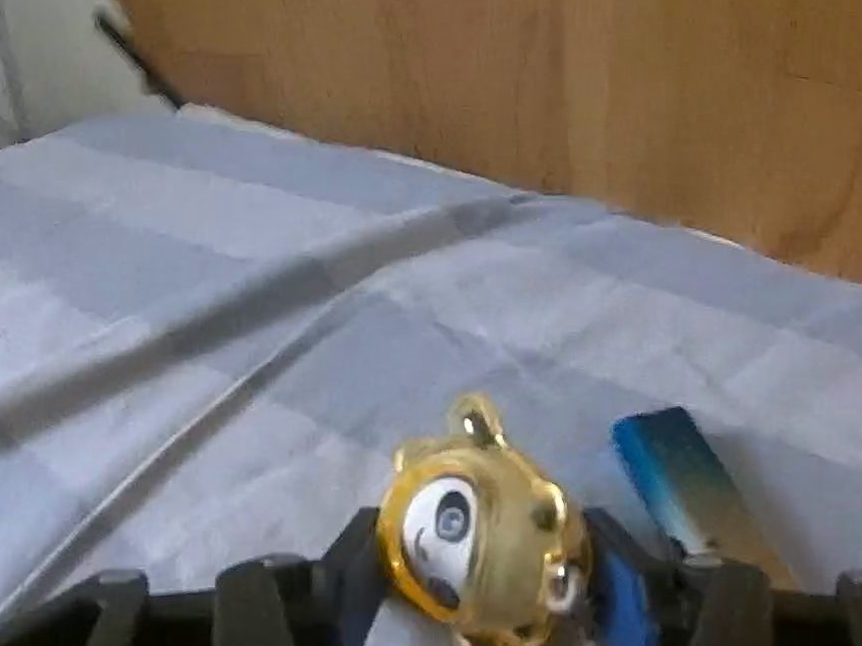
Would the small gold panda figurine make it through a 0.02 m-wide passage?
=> no
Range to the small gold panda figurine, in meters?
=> 0.113 m
